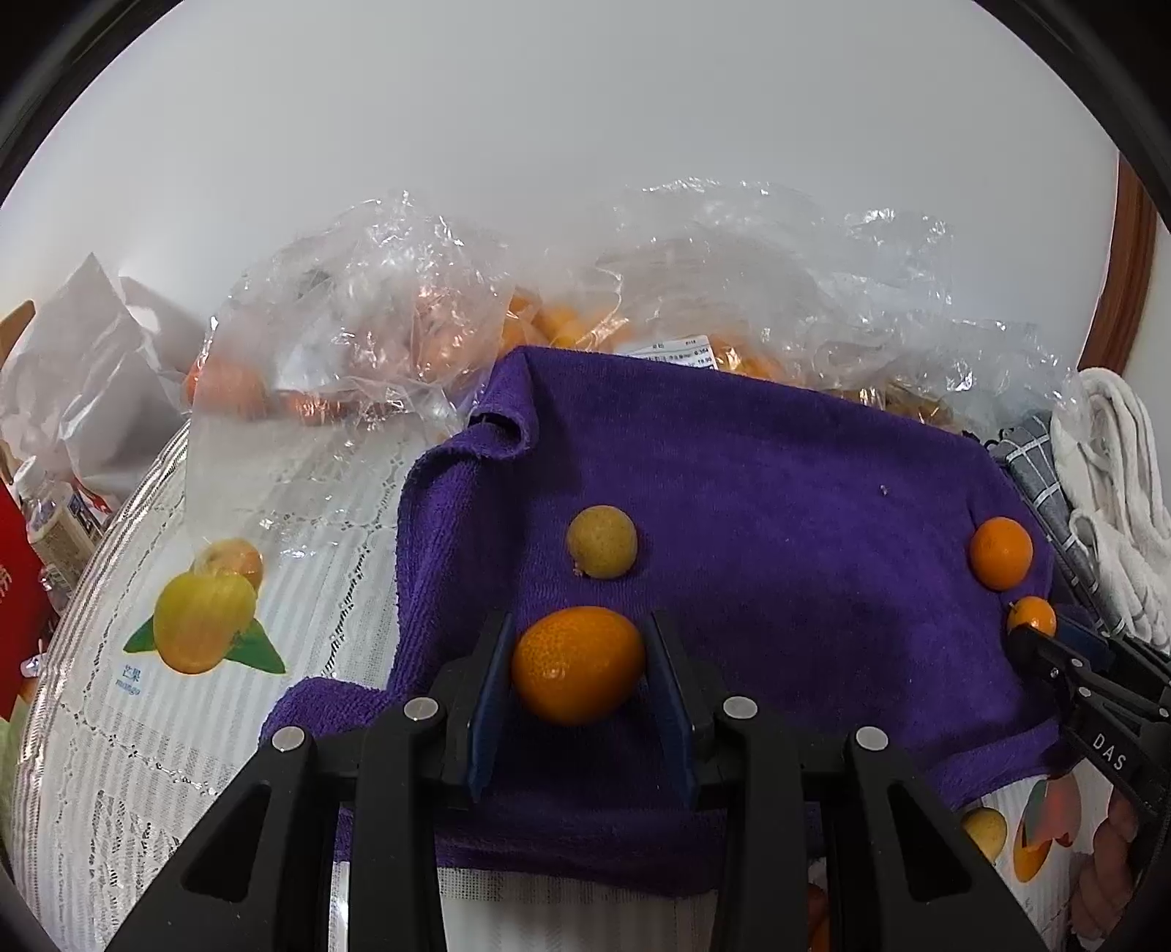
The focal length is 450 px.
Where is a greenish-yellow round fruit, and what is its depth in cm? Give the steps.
Position in the image: (602, 543)
Opposite edges: (602, 504), (602, 580)
Apparent span = 580 − 504 = 76 px
Real span ≈ 2.6 cm
Depth = focal length × real span / apparent span = 450 × 2.6 / 76 = 15.4 cm
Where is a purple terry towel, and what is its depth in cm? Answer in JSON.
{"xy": [769, 499], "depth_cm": 20.4}
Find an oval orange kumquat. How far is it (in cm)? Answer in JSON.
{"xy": [579, 665], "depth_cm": 10.0}
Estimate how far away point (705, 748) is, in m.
0.070
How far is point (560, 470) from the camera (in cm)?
20.0
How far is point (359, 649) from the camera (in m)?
0.135
